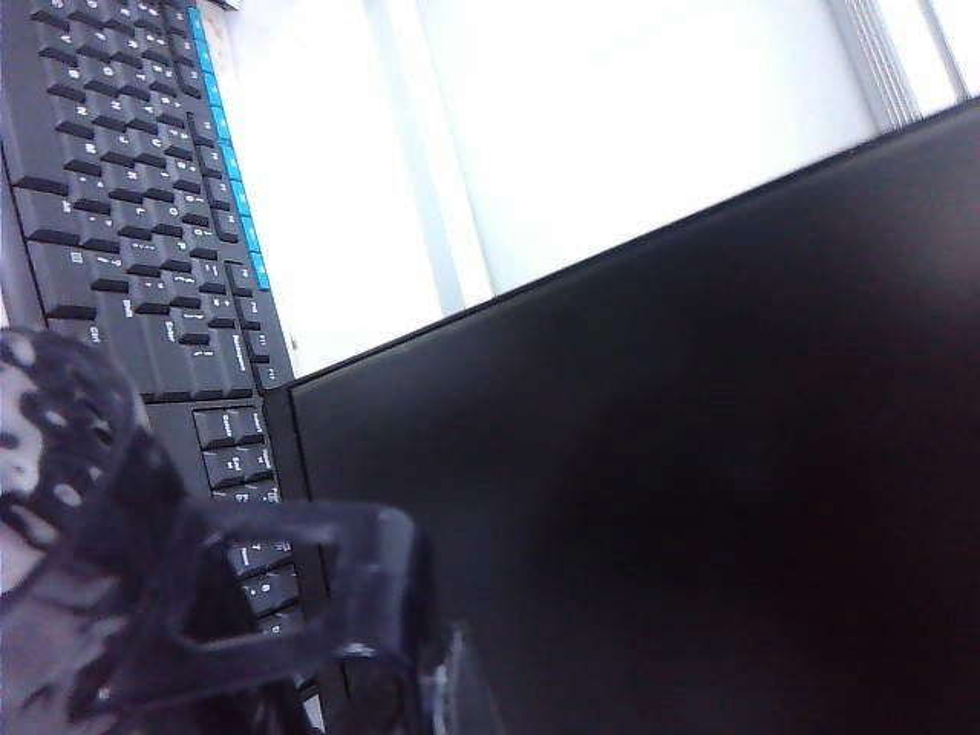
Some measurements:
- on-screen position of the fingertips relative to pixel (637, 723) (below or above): above
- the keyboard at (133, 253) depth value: 13.1 inches
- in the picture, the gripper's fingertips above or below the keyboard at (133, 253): below
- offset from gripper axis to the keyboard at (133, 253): 6.7 inches left, then 1.9 inches down
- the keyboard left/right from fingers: 6.7 inches left
